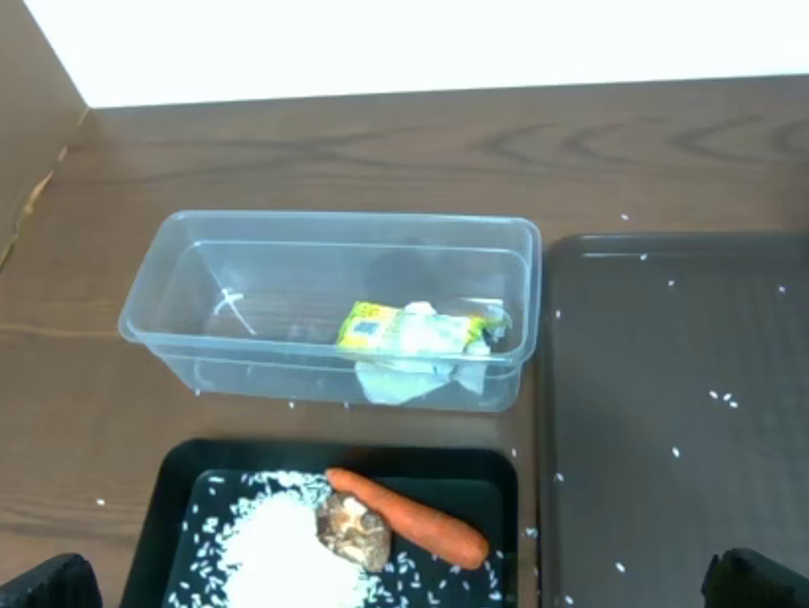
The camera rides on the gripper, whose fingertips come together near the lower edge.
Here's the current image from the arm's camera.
**The carrot: nearer than 16cm to the end effector's fingertips? Reply YES or NO.**
NO.

